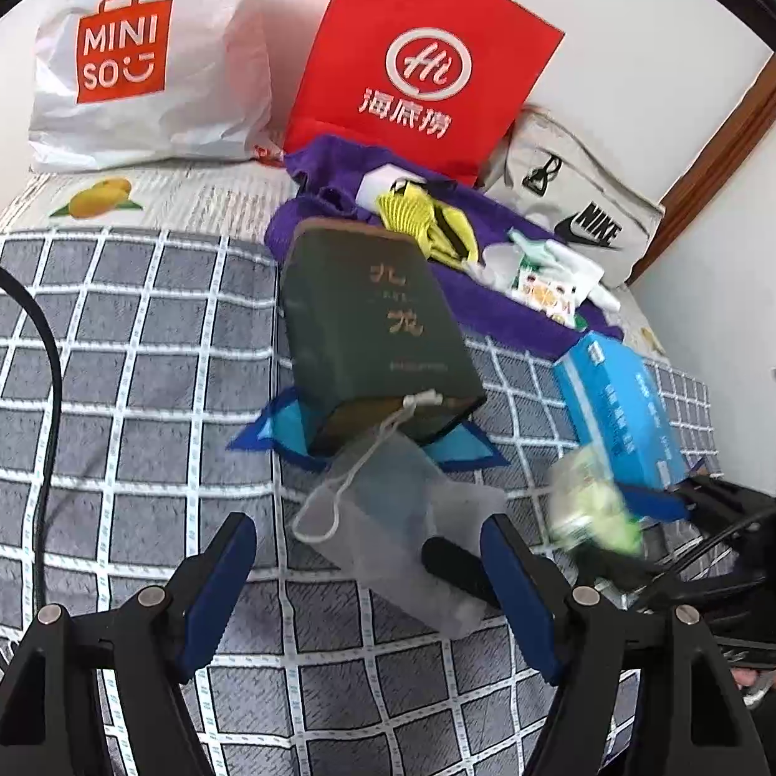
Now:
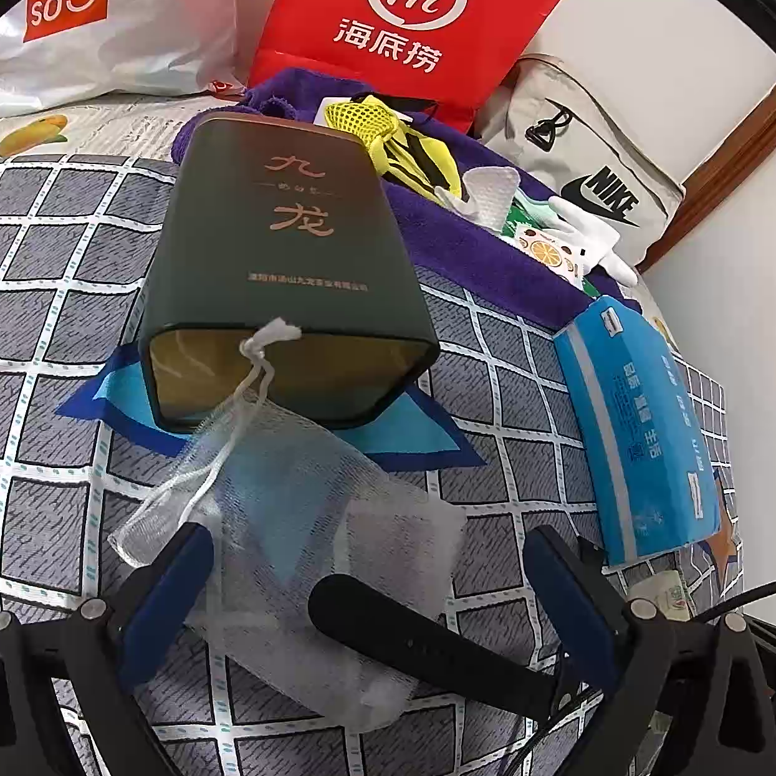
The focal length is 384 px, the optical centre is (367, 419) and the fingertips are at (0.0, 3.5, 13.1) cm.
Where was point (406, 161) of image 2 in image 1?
[439, 239]
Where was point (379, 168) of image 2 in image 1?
[426, 255]
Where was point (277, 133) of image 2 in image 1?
[365, 241]
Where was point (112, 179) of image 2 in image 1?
[214, 259]
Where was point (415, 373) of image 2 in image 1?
[470, 412]
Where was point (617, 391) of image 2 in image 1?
[602, 405]
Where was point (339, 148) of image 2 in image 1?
[408, 252]
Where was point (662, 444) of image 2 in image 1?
[636, 442]
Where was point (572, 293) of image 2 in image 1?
[566, 332]
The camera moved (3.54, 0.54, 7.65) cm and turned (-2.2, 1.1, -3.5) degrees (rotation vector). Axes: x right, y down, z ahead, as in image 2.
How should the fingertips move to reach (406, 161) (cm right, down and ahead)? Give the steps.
Same point in image 1: (439, 239)
Lens distortion: too large to triangulate
Depth by eye ≈ 18.9 cm
Right of the camera ≈ 2.3 cm
Down from the camera ≈ -15.3 cm
From the fingertips = (right, down, depth) - fingertips = (2.3, -15.3, 18.9) - (0.0, 3.5, 13.1) = (2.3, -18.8, 5.8) cm
Would closing now pinch that exact spot? no
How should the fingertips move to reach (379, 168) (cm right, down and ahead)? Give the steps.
Same point in image 1: (426, 255)
Lens distortion: too large to triangulate
Depth by eye ≈ 15.9 cm
Right of the camera ≈ 0.6 cm
Down from the camera ≈ -12.3 cm
From the fingertips = (right, down, depth) - fingertips = (0.6, -12.3, 15.9) - (0.0, 3.5, 13.1) = (0.6, -15.8, 2.8) cm
Would closing now pinch that exact spot? no
